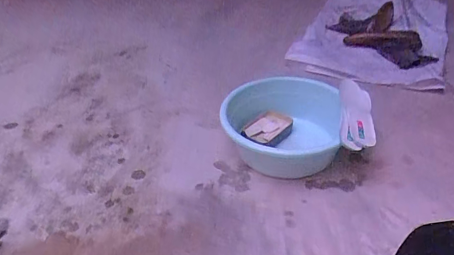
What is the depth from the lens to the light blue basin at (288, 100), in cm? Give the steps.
Edge pixels: (219, 119), (340, 119)
Actual size across the line of sight ≈ 30.6 cm
Size in the image = 340 - 219 = 121 px
Focal length ≈ 360 px
Distance = focal length × actual size / size in the image = 360 × 30.6 / 121 = 91.0 cm
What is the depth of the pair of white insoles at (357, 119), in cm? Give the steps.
Edge pixels: (349, 79), (359, 150)
Actual size across the line of sight ≈ 17.3 cm
Size in the image = √((359 - 349)² + (150 - 79)²) = 72 px
Distance = focal length × actual size / size in the image = 360 × 17.3 / 72 = 86.5 cm
